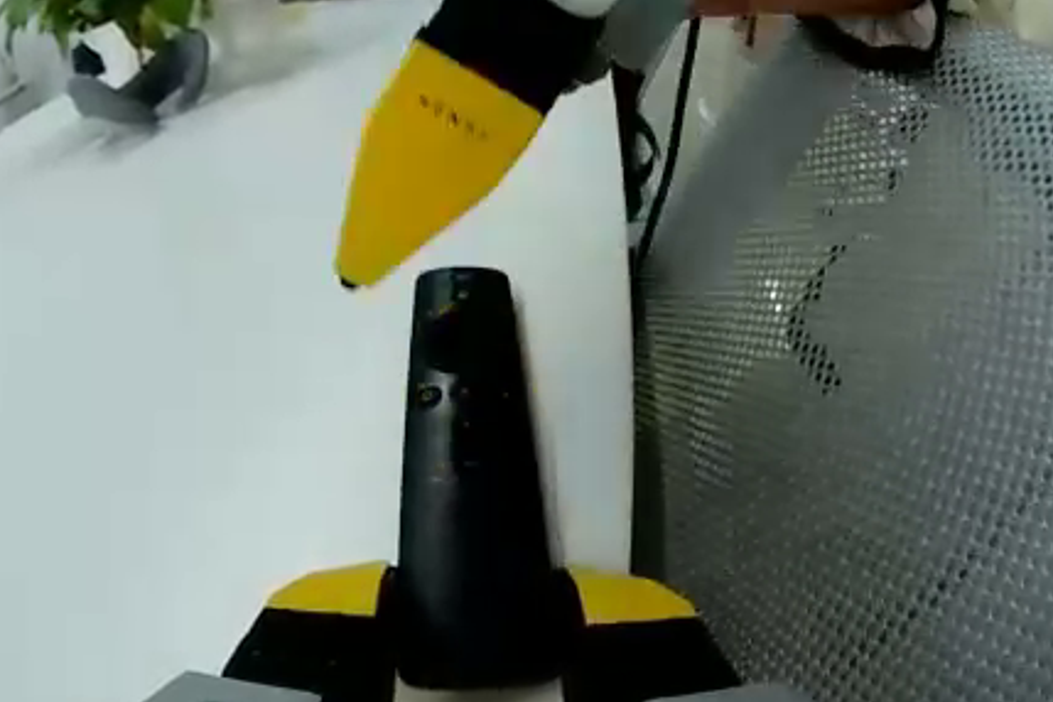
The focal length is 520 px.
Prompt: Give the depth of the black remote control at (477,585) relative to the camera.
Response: 0.102 metres

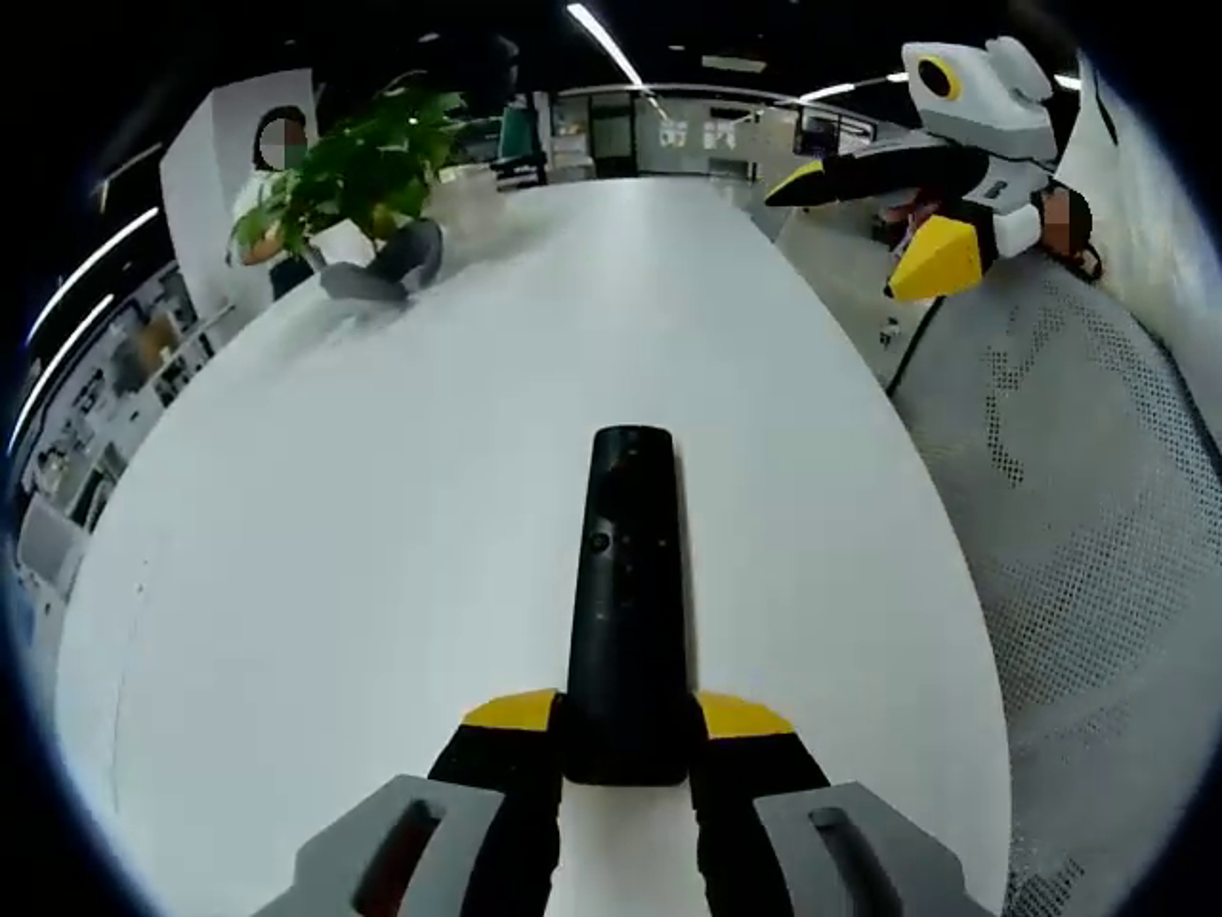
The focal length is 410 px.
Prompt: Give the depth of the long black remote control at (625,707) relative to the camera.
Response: 0.100 metres

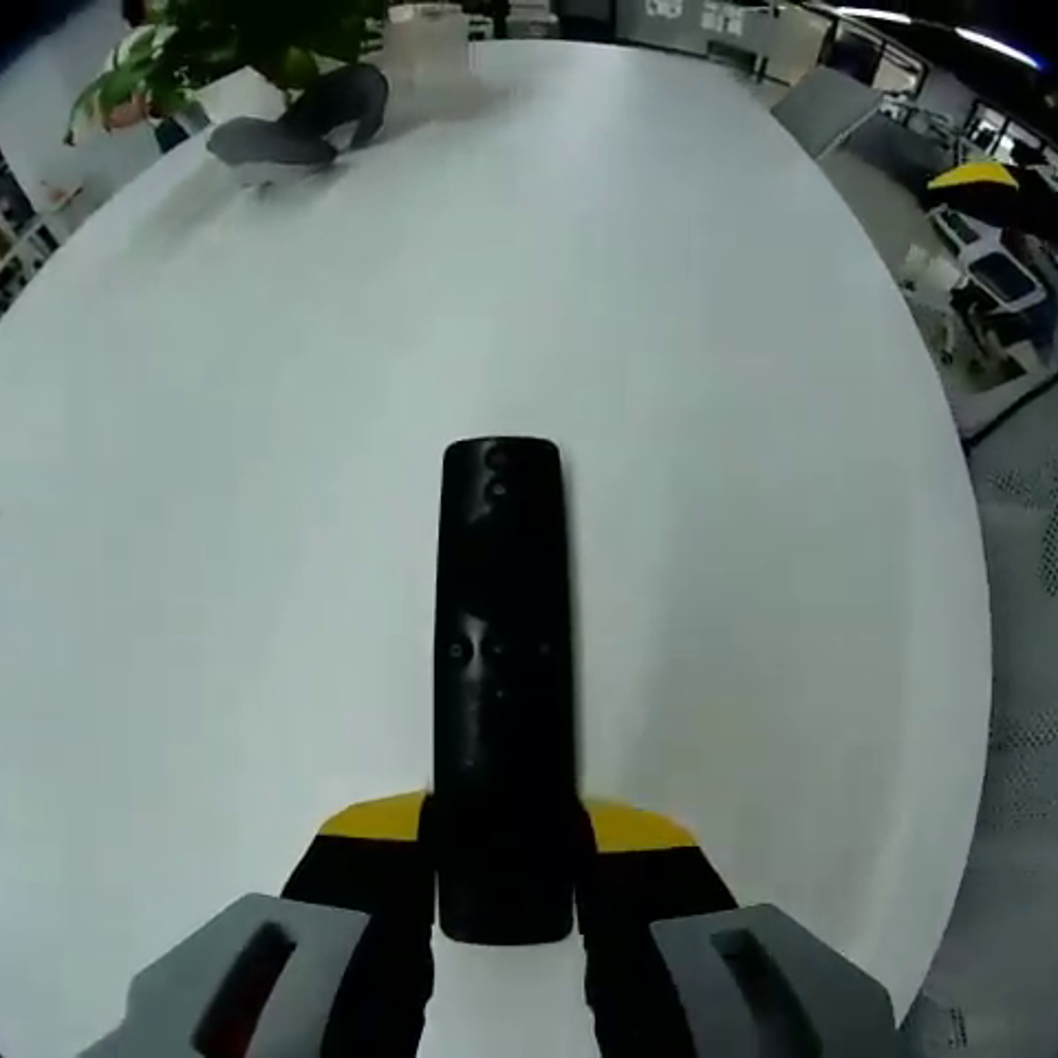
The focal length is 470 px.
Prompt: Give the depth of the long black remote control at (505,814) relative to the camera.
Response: 0.102 metres

